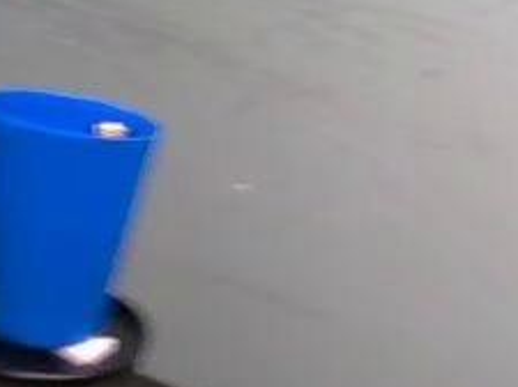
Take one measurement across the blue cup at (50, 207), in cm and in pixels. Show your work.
Physical span ≈ 9.6 cm
Edges: (26, 343), (71, 94)
Apparent span = √((71 - 26)² + (343 - 94)²) = 253 px
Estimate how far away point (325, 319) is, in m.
0.811
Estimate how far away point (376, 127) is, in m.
0.746
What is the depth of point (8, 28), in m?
0.862
